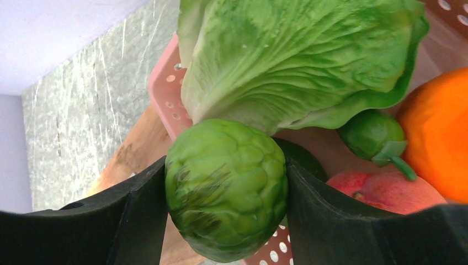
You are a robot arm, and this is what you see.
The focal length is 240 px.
In the picture, if the knobbly round green toy fruit @ (x=226, y=179) slid a little to the right, would the sideways gap between the knobbly round green toy fruit @ (x=226, y=179) and the slim green pepper @ (x=371, y=133) widen?
=> no
If an object at the centre and the slim green pepper @ (x=371, y=133) were listed from left to right, would the slim green pepper @ (x=371, y=133) be listed before or after the centre object?
=> after
From the viewpoint of someone looking out from the camera, is the pink perforated basket @ (x=442, y=56) on their left or right?
=> right
